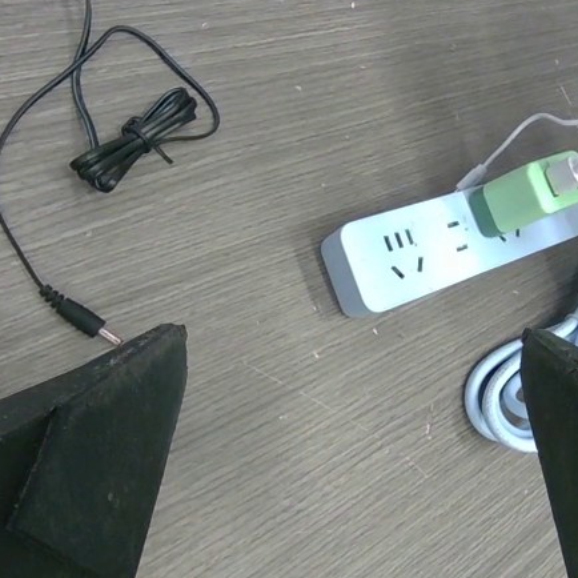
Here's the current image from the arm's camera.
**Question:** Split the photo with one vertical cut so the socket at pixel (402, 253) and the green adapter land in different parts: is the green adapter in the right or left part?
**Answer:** Right.

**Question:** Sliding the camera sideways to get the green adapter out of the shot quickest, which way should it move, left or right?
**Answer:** Left.

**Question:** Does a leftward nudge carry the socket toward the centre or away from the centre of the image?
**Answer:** Toward the centre.

